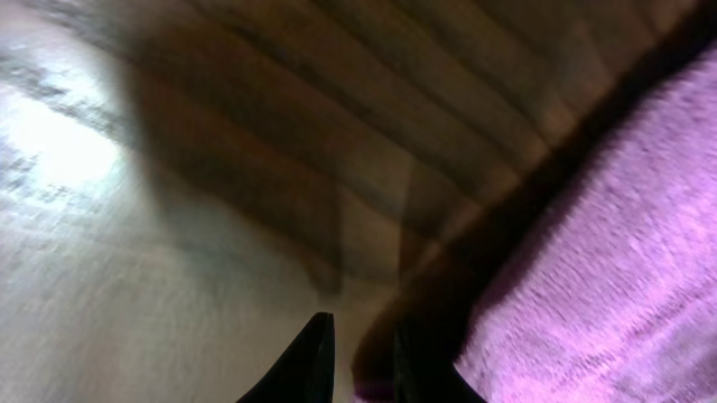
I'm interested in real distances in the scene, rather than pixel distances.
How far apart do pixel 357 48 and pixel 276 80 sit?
0.054 ft

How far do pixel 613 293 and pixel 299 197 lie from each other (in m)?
0.13

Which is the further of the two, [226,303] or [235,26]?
[226,303]

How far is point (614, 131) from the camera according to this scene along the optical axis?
3.93 inches

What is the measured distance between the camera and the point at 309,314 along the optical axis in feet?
0.34

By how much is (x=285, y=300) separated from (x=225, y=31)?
0.07 meters

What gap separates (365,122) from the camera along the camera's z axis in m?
0.08

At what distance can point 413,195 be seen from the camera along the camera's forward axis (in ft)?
0.30

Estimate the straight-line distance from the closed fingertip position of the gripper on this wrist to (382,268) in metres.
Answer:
0.02

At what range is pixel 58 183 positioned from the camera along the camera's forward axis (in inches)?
2.58

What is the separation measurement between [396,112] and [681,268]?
0.487 feet

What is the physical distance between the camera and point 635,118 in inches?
3.85

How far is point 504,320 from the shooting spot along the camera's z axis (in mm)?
132

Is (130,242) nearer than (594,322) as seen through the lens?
Yes

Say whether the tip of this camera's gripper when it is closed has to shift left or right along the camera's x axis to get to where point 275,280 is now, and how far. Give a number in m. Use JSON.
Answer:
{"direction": "left", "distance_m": 0.021}

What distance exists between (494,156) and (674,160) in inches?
2.50

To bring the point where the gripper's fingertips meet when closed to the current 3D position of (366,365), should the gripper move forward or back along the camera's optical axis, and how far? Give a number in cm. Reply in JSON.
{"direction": "forward", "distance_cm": 3.3}

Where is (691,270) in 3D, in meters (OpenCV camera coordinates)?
(0.137, 0.028, 0.149)

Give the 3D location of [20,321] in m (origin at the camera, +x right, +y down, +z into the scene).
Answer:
(-0.074, 0.026, 0.079)

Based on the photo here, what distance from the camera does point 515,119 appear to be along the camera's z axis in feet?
0.29

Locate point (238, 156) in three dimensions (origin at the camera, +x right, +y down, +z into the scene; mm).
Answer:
(-25, -9, 73)

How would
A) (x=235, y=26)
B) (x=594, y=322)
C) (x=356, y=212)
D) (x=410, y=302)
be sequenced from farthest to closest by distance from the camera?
(x=594, y=322) > (x=410, y=302) > (x=356, y=212) > (x=235, y=26)

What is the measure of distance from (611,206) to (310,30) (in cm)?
10.5

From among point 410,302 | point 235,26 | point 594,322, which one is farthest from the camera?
point 594,322

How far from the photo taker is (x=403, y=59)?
0.07 meters

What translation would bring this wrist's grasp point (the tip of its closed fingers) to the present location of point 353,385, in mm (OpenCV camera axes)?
(-2, 34, 38)
